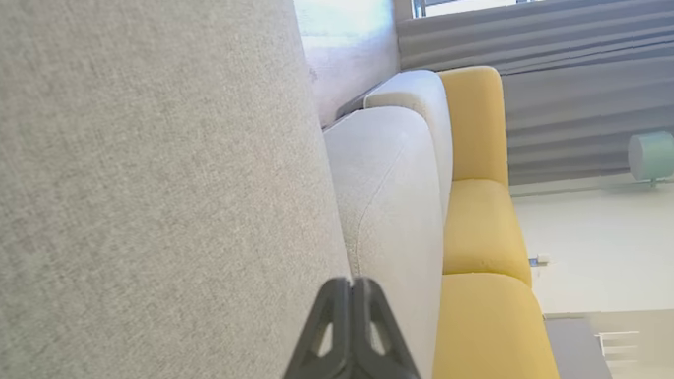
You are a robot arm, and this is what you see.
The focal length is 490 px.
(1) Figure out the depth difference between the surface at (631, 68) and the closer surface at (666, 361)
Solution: 1.49 m
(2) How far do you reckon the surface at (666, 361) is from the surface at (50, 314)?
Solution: 2.30 m
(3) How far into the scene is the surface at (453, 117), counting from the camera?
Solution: 2.79 m
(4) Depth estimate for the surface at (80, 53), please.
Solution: 0.16 m
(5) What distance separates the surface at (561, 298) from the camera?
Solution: 1.99 m
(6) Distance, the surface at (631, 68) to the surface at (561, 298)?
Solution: 2.11 m
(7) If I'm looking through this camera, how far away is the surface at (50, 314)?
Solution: 0.13 m
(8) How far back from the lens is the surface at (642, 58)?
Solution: 3.29 m
